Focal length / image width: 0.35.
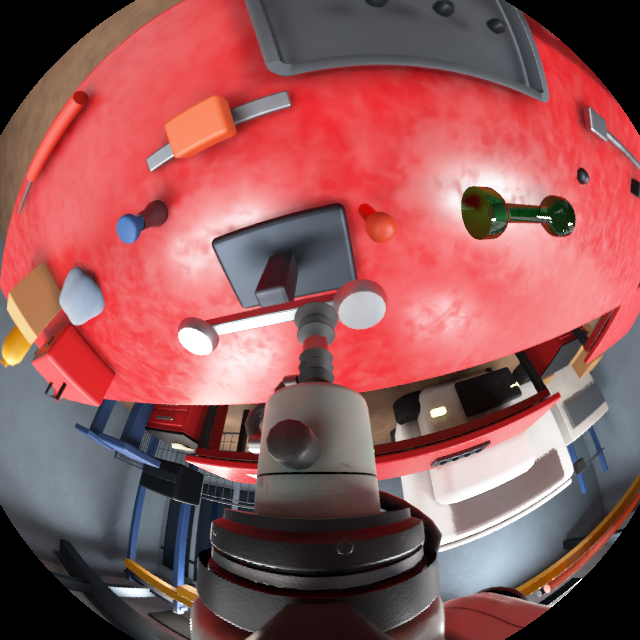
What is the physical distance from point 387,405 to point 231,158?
8.416 ft

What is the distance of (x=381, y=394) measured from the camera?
2145mm

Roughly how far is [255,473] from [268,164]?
1717 millimetres

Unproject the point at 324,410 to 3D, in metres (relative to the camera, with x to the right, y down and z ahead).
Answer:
(0.001, 0.027, 0.062)

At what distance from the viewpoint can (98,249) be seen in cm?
24.9

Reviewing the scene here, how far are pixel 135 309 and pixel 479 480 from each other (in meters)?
2.344

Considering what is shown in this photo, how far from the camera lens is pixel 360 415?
0.067 metres

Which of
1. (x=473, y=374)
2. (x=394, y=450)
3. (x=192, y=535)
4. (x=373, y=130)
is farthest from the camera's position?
(x=192, y=535)

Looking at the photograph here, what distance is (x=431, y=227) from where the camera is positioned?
260mm

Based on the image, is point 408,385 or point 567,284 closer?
point 567,284

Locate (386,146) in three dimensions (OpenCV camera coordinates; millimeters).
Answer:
(77, -202, 196)

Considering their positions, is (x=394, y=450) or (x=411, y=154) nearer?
(x=411, y=154)

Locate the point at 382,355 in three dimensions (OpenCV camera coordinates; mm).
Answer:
(124, 70, 426)

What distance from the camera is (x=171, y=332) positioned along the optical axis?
0.382 metres

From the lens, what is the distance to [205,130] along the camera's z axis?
14.4cm

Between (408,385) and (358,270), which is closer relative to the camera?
(358,270)

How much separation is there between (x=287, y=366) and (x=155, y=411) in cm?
213.2

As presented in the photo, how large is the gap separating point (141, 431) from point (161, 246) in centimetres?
222.2

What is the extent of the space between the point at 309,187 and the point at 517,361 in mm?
3081

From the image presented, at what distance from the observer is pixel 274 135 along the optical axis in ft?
0.616

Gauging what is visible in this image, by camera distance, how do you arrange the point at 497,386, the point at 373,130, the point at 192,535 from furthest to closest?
1. the point at 192,535
2. the point at 497,386
3. the point at 373,130

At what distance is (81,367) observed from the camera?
14.42 inches

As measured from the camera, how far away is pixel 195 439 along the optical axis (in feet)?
5.143
